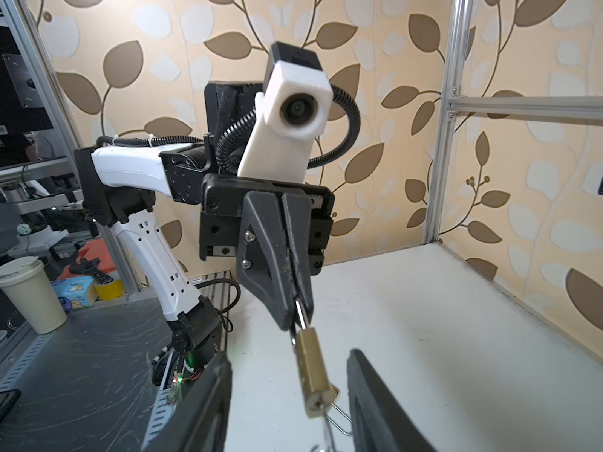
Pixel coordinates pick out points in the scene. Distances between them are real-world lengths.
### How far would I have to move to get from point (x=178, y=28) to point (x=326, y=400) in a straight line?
74.2 centimeters

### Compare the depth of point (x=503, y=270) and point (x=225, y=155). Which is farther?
point (x=503, y=270)

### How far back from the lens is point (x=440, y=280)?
73.5 centimeters

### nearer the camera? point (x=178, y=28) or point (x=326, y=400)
point (x=326, y=400)

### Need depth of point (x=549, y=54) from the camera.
52.5 centimeters

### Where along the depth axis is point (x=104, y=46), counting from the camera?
55.1 centimeters

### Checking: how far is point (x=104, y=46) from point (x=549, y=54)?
95.3 centimeters

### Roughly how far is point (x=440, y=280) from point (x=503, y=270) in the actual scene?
15.4 centimeters

